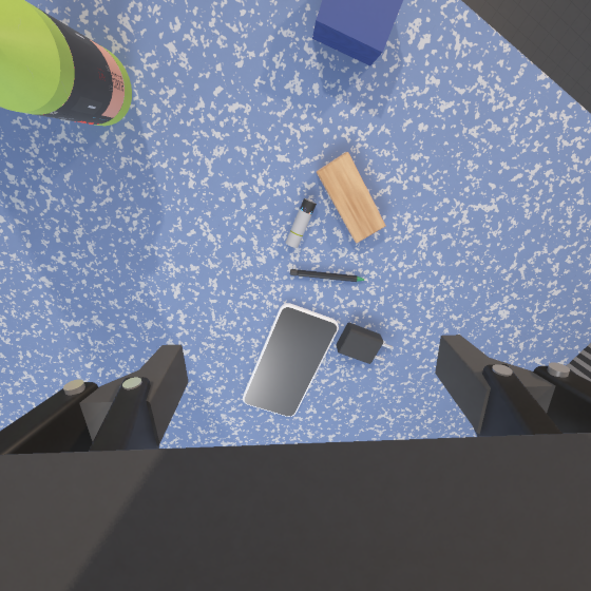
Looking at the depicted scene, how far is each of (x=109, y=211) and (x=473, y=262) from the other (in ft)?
1.309

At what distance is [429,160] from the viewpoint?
0.333 metres

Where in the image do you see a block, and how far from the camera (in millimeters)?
(350, 197), 328 millimeters

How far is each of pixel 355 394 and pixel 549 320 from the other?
0.254 m

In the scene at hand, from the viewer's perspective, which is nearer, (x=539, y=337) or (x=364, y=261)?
(x=364, y=261)

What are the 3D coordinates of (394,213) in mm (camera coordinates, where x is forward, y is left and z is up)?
(352, -105, 87)

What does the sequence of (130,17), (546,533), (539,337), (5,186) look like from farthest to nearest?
(539,337) > (5,186) > (130,17) > (546,533)

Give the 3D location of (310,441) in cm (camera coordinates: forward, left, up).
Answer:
(47.3, -2.2, -20.8)

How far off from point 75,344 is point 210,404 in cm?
18.2

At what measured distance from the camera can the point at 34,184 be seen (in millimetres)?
335

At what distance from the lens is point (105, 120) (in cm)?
29.6

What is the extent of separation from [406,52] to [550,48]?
87.1cm

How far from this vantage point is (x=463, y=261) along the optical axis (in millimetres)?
374

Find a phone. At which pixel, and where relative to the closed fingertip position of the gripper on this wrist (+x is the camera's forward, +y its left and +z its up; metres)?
(289, 360), offset (0.297, 0.013, -0.058)

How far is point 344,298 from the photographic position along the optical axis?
15.29 inches

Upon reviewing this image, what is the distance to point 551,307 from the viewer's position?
39.8cm

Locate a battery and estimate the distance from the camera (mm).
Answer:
(301,223), 340 mm

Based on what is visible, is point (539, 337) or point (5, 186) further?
point (539, 337)

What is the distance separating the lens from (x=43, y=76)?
0.207 meters

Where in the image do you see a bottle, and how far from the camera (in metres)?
[57, 70], 0.210 metres

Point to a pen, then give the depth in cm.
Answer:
[326,275], 37.0 cm

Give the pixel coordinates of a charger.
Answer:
(360,343)

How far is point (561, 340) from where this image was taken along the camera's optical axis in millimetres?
415
